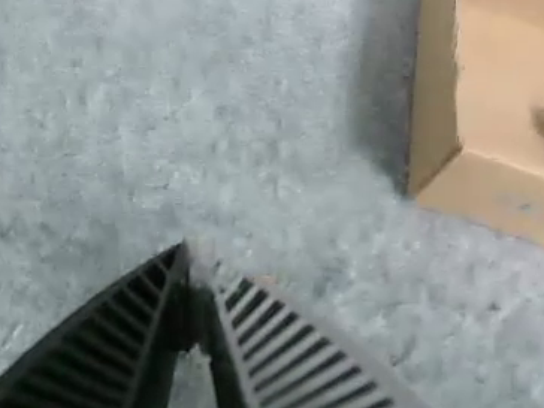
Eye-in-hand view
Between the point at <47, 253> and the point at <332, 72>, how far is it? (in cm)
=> In the real scene, the point at <332, 72> and the point at <47, 253> are separated by 17.0 centimetres, point to point.
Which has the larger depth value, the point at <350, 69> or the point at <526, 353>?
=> Ranking the point at <350, 69> and the point at <526, 353> by depth, the farther comes out as the point at <350, 69>.
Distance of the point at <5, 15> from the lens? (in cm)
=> Along the camera's viewing axis, the point at <5, 15> is 30.4 centimetres out.
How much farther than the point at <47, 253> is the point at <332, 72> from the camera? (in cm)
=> The range offset of the point at <332, 72> beyond the point at <47, 253> is 8.5 centimetres.
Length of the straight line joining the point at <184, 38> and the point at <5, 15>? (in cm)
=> Straight-line distance, the point at <184, 38> to the point at <5, 15>: 8.5 centimetres.
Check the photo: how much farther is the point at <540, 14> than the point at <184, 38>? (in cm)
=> The additional distance from the camera to the point at <540, 14>, beyond the point at <184, 38>, is 6.6 centimetres.
